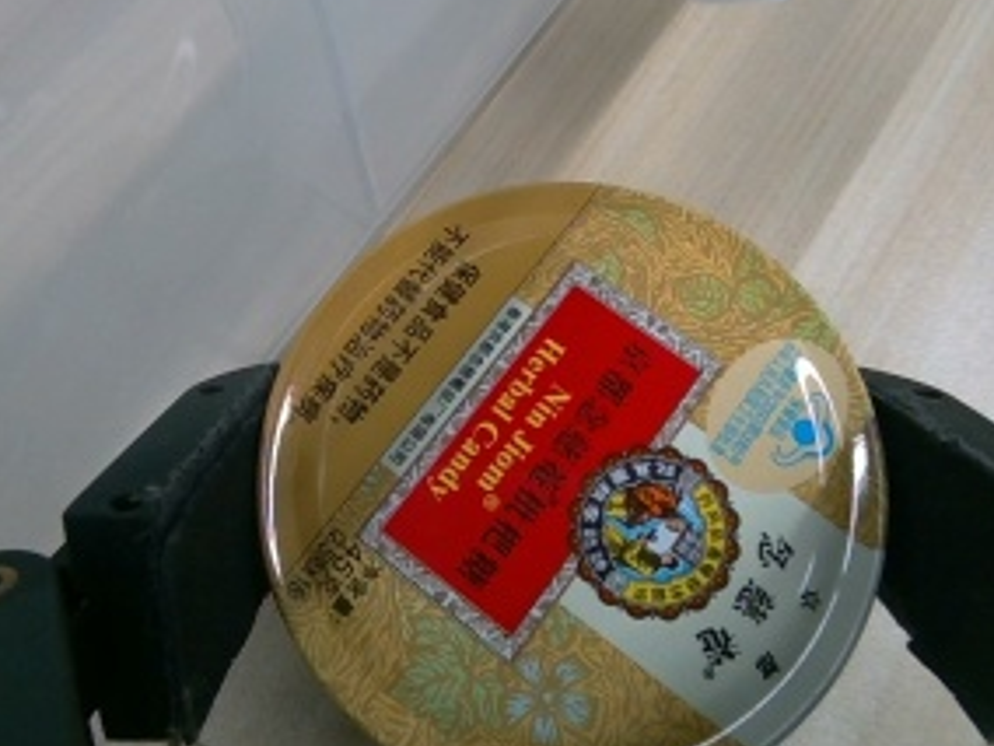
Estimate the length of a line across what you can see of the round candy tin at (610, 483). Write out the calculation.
Real span ≈ 6.4 cm
Opposite edges: (264, 483), (880, 483)
Span in pixels = 880 − 264 = 616 px
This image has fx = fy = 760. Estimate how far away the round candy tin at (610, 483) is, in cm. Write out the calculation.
Distance from the camera = focal length × real span ÷ span in pixels = 760 × 6.4 ÷ 616 = 7.9 cm
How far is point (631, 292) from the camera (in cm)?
8.2
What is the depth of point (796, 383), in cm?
8.0
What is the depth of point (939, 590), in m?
0.08
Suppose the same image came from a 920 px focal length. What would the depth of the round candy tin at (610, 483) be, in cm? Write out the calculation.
Distance from the camera = focal length × real span ÷ span in pixels = 920 × 6.4 ÷ 616 = 9.6 cm
